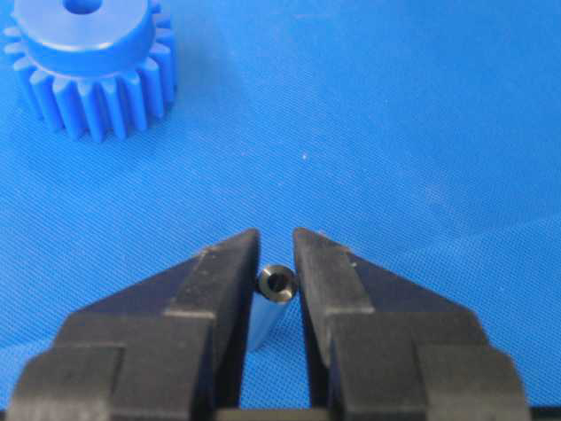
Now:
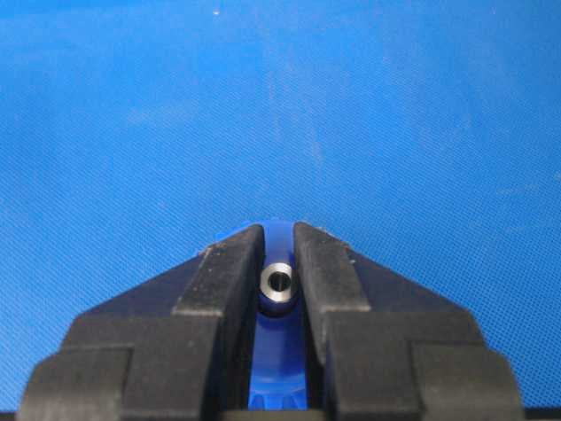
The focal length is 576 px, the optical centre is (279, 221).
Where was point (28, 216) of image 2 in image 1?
out of view
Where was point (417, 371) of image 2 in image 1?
on the gripper
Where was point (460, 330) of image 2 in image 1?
on the gripper
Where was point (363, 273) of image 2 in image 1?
on the gripper
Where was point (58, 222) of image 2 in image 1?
out of view
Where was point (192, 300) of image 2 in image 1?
on the gripper
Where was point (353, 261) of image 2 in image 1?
on the gripper
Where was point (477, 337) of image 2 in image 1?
on the gripper
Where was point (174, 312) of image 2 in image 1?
on the gripper
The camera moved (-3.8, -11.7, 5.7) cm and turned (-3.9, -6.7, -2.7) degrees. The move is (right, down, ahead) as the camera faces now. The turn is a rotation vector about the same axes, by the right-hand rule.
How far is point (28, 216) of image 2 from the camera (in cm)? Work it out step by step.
Match in image 1: out of view, so can't triangulate
Depth ≈ 21.5 cm
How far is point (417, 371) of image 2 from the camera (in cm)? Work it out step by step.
Match in image 1: it moves with the camera, so can't triangulate
Depth ≈ 7.9 cm
